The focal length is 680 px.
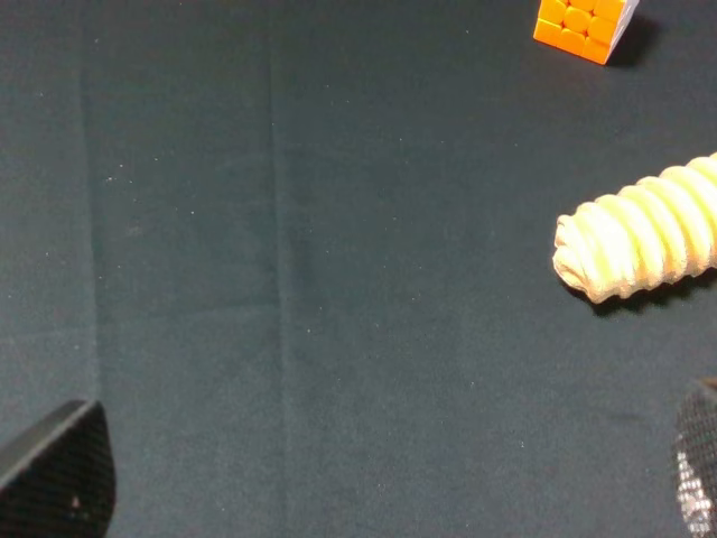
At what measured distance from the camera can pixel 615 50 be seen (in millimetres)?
511

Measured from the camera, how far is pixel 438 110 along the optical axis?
18.90 inches

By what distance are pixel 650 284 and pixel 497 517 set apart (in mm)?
155

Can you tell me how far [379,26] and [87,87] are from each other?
0.720 ft

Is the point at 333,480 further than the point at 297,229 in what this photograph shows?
No

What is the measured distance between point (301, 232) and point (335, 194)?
3.7cm

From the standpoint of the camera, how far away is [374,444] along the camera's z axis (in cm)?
35.6

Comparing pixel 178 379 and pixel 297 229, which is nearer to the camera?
pixel 178 379

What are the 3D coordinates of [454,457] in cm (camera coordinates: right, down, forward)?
(5.0, 9.9, 35.3)

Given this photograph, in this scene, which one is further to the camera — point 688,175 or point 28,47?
point 28,47

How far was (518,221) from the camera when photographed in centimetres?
43.0

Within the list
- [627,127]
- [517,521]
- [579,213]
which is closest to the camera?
[517,521]

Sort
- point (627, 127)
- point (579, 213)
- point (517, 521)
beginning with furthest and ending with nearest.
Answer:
point (627, 127)
point (579, 213)
point (517, 521)

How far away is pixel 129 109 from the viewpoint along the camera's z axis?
48.1cm

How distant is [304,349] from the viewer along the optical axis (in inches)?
15.15

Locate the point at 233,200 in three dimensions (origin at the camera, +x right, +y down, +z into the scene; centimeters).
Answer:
(-8.0, -4.2, 44.0)

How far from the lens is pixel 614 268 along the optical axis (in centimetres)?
37.6

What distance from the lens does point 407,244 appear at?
1.382 feet

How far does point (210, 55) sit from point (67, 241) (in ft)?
0.589

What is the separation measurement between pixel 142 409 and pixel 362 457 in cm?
12.0

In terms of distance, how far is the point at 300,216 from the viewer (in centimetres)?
43.3

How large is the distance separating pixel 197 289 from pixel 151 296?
27 millimetres

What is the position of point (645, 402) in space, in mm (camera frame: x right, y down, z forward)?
(154, 74, 368)
